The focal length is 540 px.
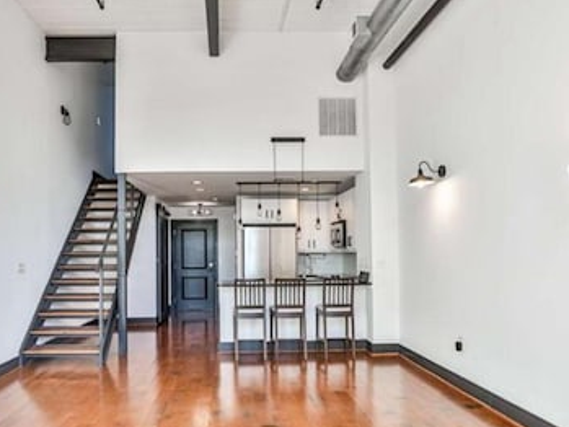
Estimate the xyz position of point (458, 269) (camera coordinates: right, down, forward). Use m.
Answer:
(1.55, 0.51, 4.95)

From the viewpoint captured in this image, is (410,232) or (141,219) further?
(141,219)

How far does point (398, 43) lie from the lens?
6400mm

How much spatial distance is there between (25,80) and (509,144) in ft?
16.8

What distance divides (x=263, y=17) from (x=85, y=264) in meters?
3.89

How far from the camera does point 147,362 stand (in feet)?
20.1

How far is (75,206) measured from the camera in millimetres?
7901

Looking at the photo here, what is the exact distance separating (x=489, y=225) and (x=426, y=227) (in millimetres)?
1410

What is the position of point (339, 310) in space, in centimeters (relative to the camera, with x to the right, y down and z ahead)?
(66, 118, 656)

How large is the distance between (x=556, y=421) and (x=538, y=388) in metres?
0.24

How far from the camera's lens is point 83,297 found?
6.52 m

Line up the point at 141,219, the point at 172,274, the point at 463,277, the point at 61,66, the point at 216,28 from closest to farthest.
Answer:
the point at 463,277, the point at 216,28, the point at 61,66, the point at 141,219, the point at 172,274

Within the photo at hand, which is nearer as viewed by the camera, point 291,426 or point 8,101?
point 291,426

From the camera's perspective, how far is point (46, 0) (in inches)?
231

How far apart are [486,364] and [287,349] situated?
2885mm

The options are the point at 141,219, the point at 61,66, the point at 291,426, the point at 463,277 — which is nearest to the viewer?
the point at 291,426

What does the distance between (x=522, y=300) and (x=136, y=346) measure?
5117 millimetres

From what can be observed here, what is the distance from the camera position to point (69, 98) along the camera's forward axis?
762 centimetres

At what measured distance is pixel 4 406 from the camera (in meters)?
4.29

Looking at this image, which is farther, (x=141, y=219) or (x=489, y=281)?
(x=141, y=219)

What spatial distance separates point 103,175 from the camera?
9503 mm

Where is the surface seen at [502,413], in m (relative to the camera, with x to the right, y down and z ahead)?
(1.63, 1.50, 4.13)

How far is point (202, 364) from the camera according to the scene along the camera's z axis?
607cm
